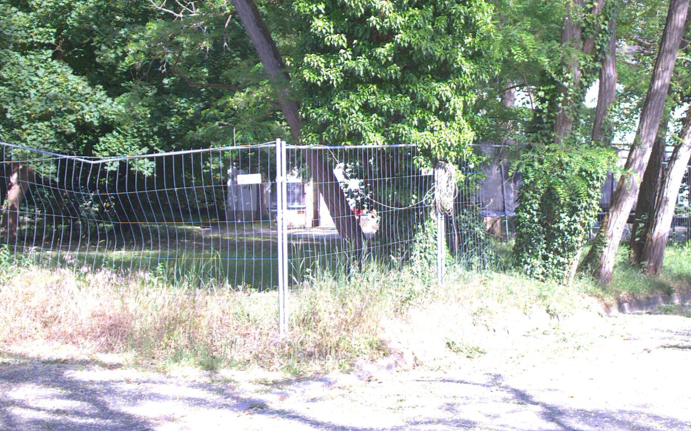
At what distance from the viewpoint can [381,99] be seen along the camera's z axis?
1518cm

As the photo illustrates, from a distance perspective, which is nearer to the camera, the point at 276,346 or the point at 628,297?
the point at 276,346

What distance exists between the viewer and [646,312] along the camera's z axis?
61.1 ft

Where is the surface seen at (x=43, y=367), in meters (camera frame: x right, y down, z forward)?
(-2.64, 1.33, 12.02)

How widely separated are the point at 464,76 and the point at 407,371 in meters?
4.00

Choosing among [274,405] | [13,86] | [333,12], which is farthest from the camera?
[13,86]

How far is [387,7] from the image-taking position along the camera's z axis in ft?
47.7

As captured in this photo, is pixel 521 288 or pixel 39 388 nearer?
pixel 39 388

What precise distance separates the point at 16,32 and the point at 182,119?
4.16 meters

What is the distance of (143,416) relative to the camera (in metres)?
9.74

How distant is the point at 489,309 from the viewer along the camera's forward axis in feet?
50.0

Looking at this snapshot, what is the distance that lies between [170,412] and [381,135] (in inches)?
232

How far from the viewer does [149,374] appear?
11.7 meters

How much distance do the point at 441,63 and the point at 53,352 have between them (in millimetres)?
5257

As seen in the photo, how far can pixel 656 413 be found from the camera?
32.6 ft

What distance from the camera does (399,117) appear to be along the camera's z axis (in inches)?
597

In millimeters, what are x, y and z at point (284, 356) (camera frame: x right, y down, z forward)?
(-552, 1263, 12379)

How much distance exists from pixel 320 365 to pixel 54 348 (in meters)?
2.87

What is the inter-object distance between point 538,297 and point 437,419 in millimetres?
7080

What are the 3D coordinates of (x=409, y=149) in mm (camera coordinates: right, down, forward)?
(712, -738, 15375)

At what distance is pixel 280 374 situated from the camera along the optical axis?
38.4 feet

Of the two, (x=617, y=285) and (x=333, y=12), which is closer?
(x=333, y=12)

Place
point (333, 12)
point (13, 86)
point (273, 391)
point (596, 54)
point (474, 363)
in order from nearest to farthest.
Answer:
point (273, 391) < point (474, 363) < point (333, 12) < point (596, 54) < point (13, 86)
